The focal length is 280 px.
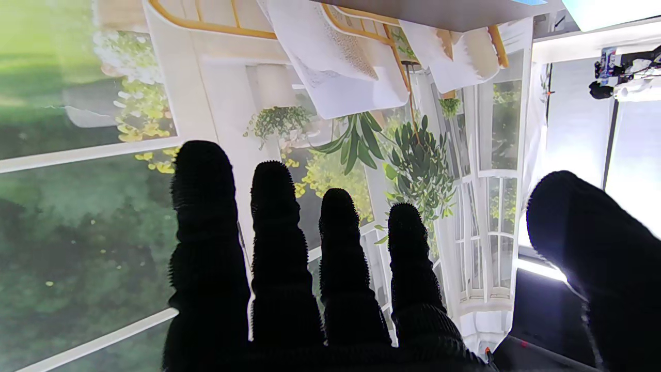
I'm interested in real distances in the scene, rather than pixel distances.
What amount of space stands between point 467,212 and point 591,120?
9.207 ft

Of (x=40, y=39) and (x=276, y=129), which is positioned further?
(x=276, y=129)

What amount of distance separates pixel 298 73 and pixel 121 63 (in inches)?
9.73

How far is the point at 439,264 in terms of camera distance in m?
0.78

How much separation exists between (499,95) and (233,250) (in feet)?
3.79

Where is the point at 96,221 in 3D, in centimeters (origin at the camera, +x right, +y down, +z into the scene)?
(-27.3, 4.4, 31.8)

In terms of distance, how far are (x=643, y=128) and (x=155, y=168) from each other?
354.9 centimetres

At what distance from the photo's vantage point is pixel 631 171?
2.49m

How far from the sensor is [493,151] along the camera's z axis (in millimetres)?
1038

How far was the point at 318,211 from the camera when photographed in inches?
19.54

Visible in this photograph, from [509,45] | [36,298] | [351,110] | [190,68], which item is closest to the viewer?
[36,298]

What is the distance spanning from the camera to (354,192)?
550 millimetres

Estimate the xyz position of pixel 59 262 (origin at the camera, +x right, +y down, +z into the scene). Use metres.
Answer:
(-0.301, 0.086, 0.300)

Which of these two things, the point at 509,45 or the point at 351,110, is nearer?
the point at 351,110

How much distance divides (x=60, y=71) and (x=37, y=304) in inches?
9.89

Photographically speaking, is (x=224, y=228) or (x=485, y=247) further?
(x=485, y=247)

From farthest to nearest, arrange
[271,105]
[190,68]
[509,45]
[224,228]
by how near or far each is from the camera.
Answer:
[509,45] > [271,105] > [190,68] > [224,228]

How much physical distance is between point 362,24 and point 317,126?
11.01 inches

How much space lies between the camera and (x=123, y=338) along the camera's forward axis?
33.1cm

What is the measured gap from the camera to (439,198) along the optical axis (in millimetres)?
796

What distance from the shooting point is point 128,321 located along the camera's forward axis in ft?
1.10

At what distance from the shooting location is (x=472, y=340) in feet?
2.97

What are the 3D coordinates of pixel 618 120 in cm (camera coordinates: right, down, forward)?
(256.9, -57.2, 253.1)
